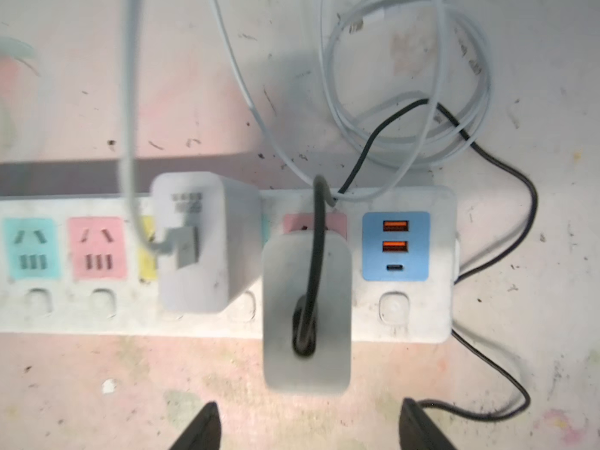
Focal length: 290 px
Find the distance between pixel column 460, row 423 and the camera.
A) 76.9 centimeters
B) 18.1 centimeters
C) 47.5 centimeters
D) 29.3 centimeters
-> B
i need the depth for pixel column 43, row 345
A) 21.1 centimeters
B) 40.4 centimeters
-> A
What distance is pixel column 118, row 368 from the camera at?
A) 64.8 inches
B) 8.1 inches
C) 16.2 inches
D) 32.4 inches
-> B
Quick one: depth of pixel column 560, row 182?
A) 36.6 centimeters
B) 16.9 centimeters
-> B
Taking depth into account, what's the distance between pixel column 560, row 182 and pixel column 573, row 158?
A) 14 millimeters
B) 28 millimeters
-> A
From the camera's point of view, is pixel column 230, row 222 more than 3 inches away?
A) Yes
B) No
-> A
